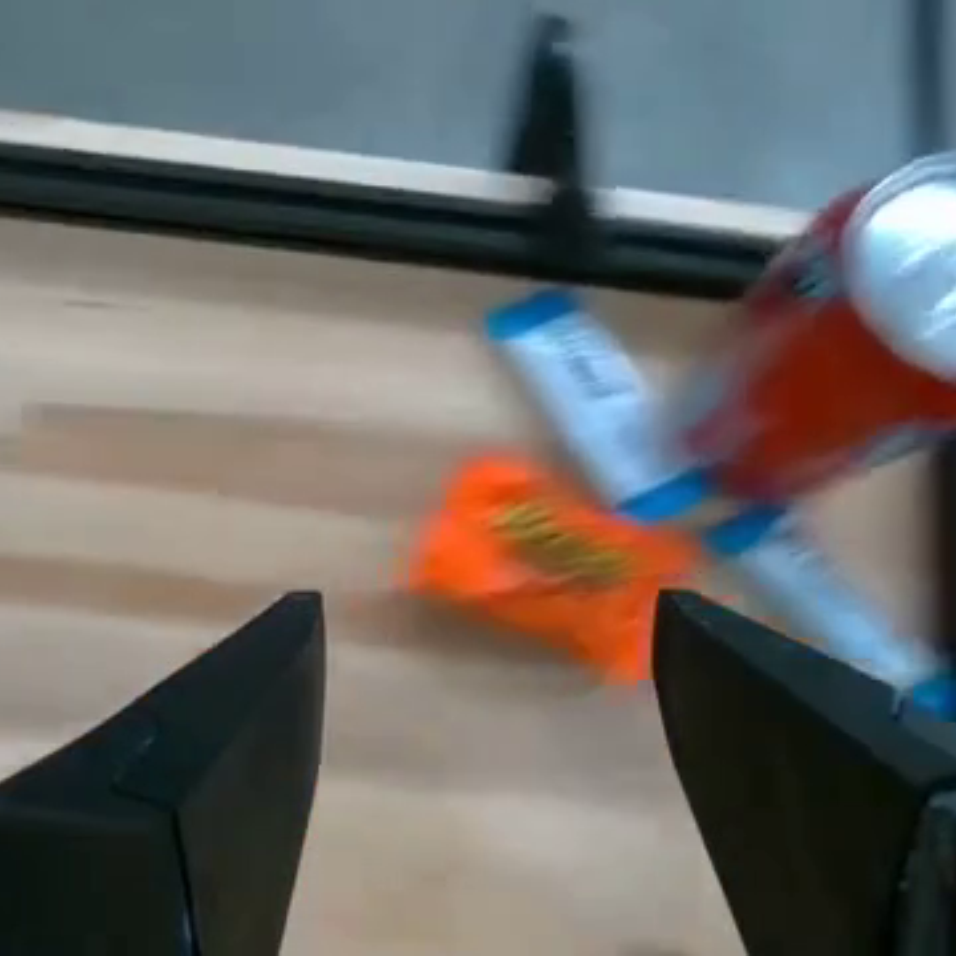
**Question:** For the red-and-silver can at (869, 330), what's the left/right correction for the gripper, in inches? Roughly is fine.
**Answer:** Maybe 4 in right.

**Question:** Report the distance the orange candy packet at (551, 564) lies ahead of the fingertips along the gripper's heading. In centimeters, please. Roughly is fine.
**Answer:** Something like 16 cm.

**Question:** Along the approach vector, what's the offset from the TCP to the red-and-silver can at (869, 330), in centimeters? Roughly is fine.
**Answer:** The red-and-silver can at (869, 330) is 10 cm ahead.

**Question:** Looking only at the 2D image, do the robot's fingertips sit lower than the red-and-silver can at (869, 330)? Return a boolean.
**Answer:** True.

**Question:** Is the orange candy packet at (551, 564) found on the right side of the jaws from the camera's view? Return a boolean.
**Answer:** true

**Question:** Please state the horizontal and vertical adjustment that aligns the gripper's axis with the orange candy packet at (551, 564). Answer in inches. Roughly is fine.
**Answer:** Move the gripper 1 in right and 3 in down.

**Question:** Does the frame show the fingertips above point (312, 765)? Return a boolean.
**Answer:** True.

